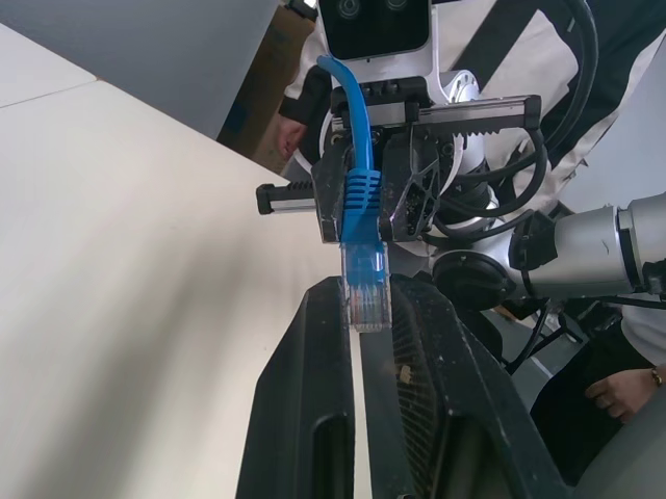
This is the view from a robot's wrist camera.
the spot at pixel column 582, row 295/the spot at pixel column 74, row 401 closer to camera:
The spot at pixel column 74, row 401.
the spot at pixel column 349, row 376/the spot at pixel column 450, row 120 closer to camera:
The spot at pixel column 349, row 376.
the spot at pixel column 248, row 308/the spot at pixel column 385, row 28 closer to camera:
The spot at pixel column 385, row 28.
